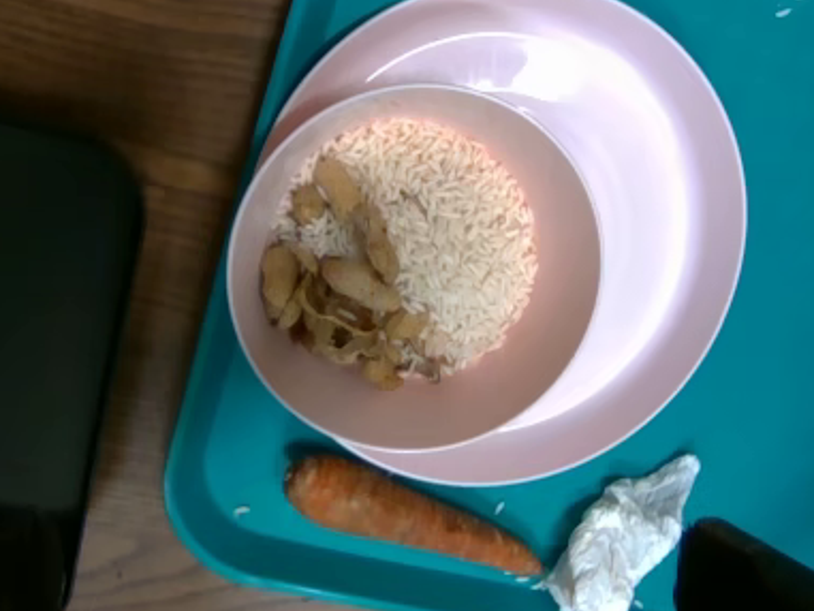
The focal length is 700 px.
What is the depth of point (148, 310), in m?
0.264
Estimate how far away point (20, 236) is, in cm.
24.5
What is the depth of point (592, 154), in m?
0.263
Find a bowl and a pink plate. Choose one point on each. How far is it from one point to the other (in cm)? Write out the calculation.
Bowl: at (415, 417), depth ≈ 24.8 cm
Pink plate: at (533, 41), depth ≈ 24.6 cm
Offset across the image ≈ 14.0 cm
Depth offset = 24.8 - 24.6 = 0.2 cm
Straight-line distance = √(offset across the image² + depth offset²) = √(14.0² + 0.2²) = 14.0 cm
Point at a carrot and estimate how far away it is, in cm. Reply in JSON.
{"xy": [353, 500], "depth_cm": 26.5}
